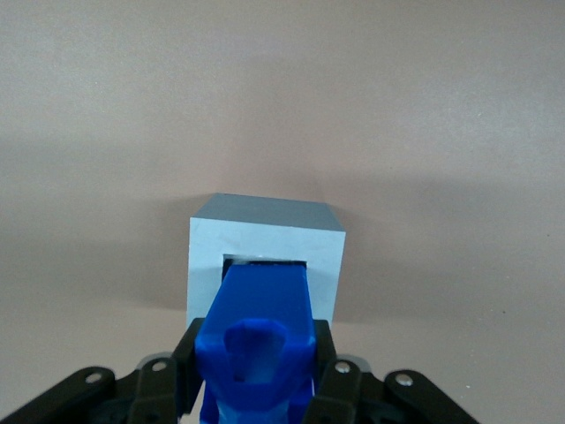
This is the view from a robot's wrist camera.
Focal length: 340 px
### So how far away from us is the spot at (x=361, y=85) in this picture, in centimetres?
25.3

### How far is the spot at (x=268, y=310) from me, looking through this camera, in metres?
0.149

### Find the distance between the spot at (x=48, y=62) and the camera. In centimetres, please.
24.3

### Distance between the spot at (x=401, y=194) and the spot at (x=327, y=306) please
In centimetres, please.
11.8

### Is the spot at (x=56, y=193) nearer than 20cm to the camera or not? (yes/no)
no

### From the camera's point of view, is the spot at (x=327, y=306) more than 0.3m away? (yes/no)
no

